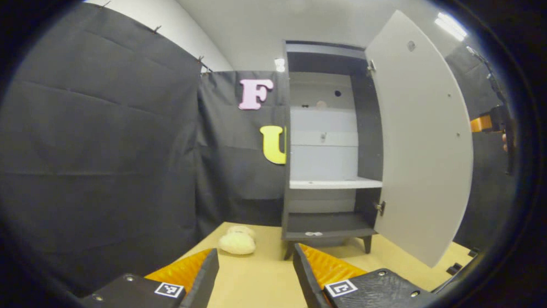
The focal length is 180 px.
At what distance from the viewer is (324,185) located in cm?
57.2

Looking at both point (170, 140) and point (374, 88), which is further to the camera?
point (170, 140)

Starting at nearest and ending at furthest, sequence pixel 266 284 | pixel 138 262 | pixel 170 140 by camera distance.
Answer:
1. pixel 266 284
2. pixel 138 262
3. pixel 170 140

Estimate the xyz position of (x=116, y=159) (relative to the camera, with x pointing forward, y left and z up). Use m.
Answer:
(0.598, 0.751, -0.031)

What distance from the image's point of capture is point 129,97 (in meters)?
0.658

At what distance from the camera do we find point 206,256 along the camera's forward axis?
0.386 feet

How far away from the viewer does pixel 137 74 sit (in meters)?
0.687

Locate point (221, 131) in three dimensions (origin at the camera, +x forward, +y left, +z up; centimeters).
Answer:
(130.4, 40.1, 20.2)

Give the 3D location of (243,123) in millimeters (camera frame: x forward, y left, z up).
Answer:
(1320, 225, 268)

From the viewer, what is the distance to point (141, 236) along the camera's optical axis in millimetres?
673

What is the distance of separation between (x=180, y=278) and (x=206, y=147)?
1.290 metres

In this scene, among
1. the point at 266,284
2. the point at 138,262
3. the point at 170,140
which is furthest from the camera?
the point at 170,140

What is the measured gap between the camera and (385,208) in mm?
516

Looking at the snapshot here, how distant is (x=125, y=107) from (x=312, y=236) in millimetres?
1092

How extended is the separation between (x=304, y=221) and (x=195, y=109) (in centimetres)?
127.7

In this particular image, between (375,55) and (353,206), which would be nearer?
(375,55)

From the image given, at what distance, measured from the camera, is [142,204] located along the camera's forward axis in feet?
2.411

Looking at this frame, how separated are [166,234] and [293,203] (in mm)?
847

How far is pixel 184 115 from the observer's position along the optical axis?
1195 millimetres

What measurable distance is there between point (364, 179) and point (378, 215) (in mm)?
188

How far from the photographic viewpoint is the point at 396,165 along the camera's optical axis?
1.616 feet

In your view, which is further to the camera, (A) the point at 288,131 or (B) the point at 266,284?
(A) the point at 288,131

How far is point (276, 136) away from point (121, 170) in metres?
1.034
